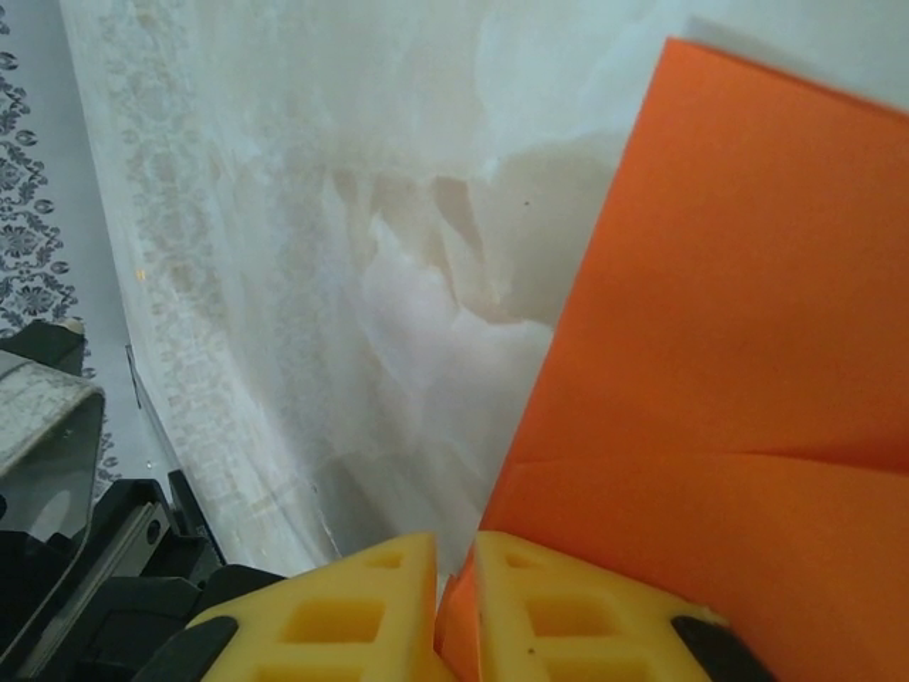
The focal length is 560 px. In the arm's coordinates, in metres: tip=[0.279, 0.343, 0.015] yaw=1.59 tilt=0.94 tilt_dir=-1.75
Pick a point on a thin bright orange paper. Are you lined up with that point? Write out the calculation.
Thin bright orange paper: pixel (736, 313)
Spot straight below the gripper: (497, 539)
Offset right in the image ≈ 0.037 m
Offset up in the image ≈ 0.048 m
Image right, in the arm's axes = (cos(yaw), sin(yaw)) = (cos(1.59), sin(1.59)) = (-0.019, 1.000)
Image up, in the arm's axes = (-sin(yaw), cos(yaw)) = (-1.000, -0.019)
Move = offset right × image right + offset up × image up = 0.037 × (-0.019, 1.000) + 0.048 × (-1.000, -0.019) = (-0.049, 0.036) m
New position = tip + move = (0.279, 0.343) + (-0.049, 0.036) = (0.230, 0.379) m
Distance to move = √((-0.049)² + 0.036²) = 0.061 m
Lined up (within 0.02 m)? 0.061 ≥ 0.02, so no
